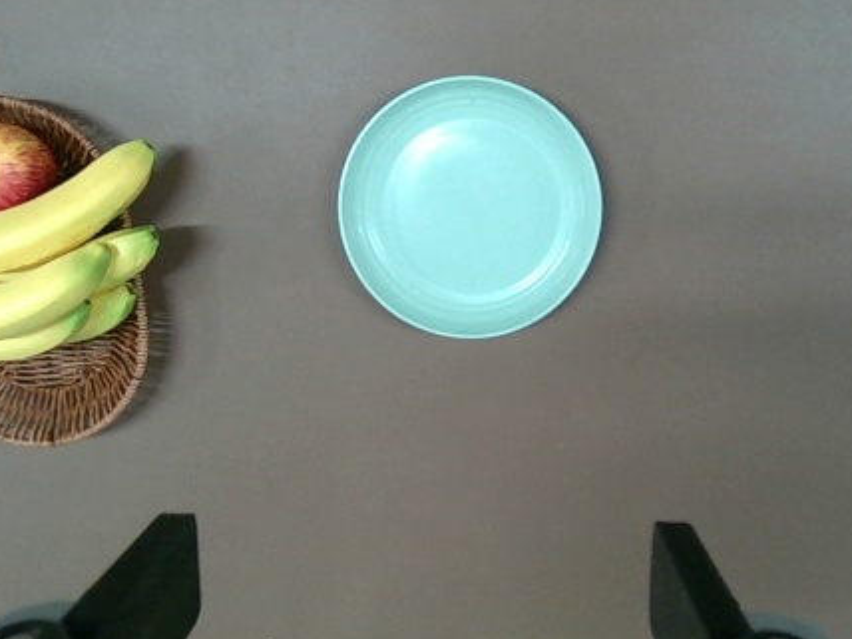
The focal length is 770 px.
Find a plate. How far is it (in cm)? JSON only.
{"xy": [470, 184], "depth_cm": 59.7}
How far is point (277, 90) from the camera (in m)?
0.593
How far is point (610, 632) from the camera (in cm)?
67.3
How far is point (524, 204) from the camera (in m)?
0.598
